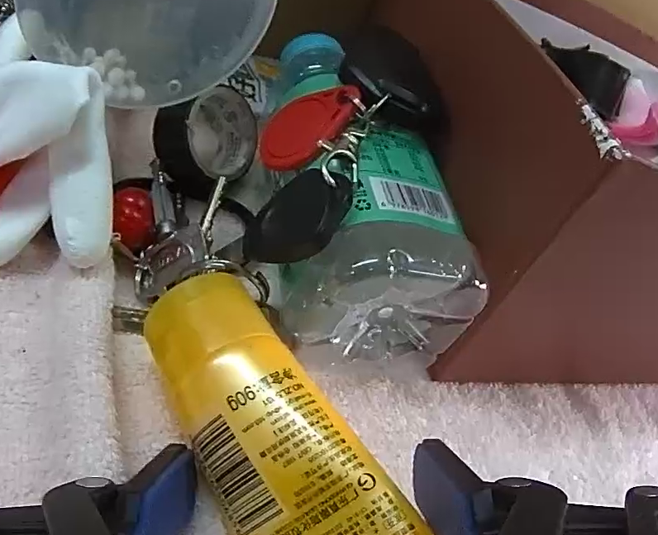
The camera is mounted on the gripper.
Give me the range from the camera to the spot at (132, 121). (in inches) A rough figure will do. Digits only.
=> 8
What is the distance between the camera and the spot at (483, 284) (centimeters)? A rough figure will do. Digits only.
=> 17
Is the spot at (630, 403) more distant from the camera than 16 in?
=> nope
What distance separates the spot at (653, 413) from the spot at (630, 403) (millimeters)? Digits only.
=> 15
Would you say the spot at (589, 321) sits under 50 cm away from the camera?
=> yep
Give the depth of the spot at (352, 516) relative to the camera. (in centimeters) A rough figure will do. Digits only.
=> 12
